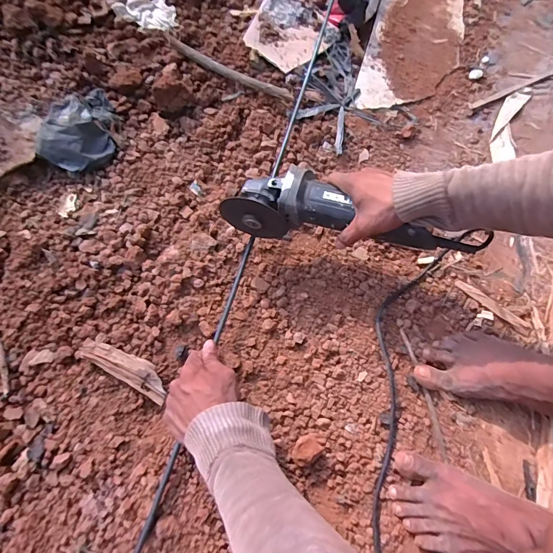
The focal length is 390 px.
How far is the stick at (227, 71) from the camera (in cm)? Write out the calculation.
Edge pixels: (168, 42), (292, 100)
Physical size ≈ 25.9 cm
Size in the image = √((292 - 168)² + (100 - 42)²) = 137 px
Depth = focal length · physical size / size in the image = 390 · 25.9 / 137 = 73.7 cm
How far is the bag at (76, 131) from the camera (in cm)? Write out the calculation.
Edge pixels: (76, 95), (76, 173)
Physical size ≈ 13.4 cm
Size in the image = 173 - 95 = 78 px
Depth = focal length · physical size / size in the image = 390 · 13.4 / 78 = 67.0 cm
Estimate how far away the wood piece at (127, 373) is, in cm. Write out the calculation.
Edge pixels: (82, 344), (167, 394)
Physical size ≈ 13.9 cm
Size in the image = √((167 - 82)² + (394 - 344)²) = 99 px
Depth = focal length · physical size / size in the image = 390 · 13.9 / 99 = 54.8 cm
